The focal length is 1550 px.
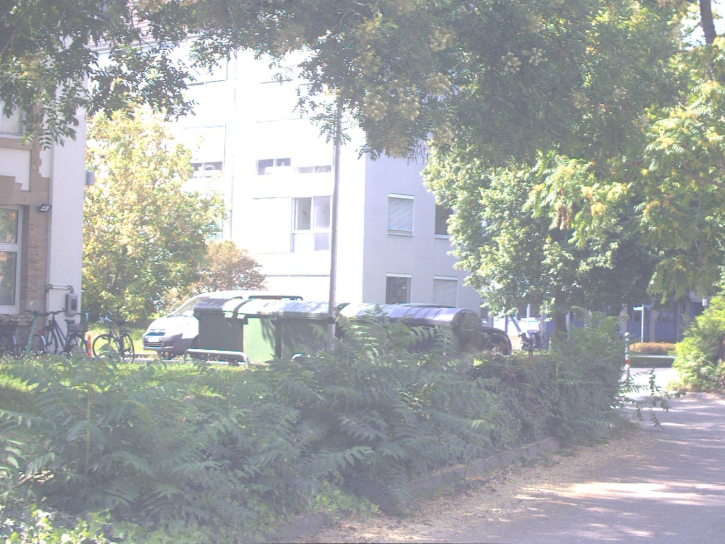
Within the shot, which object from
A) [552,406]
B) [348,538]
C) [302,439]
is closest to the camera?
[348,538]

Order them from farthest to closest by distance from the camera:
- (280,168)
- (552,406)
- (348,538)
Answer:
(280,168) → (552,406) → (348,538)

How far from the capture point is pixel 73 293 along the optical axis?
32810mm

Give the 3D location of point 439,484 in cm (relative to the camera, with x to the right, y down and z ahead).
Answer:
(52, 143, 1050)

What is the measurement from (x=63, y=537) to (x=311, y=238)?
54253 millimetres

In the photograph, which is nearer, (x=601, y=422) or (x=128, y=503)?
(x=128, y=503)

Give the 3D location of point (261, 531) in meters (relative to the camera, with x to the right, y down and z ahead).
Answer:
(-0.56, 1.43, 8.63)

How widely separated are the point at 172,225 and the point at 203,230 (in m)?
0.98

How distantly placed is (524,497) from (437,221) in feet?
162

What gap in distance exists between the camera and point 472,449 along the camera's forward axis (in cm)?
1084

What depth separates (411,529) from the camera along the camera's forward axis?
1007cm

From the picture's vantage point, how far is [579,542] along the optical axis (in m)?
9.97

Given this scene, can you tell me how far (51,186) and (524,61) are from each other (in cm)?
2044

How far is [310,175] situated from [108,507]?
53946 mm

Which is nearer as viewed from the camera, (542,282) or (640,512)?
(640,512)

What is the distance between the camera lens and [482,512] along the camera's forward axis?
11.1 metres

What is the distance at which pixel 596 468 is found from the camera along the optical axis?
14737 mm

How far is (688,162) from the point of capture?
90.1 ft

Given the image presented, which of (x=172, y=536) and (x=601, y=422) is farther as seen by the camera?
(x=601, y=422)

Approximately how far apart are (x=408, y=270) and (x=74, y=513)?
5254cm

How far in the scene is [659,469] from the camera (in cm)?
1503

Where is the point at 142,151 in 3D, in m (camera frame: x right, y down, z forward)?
(-7.21, -3.92, 50.98)

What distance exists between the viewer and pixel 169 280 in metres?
49.1
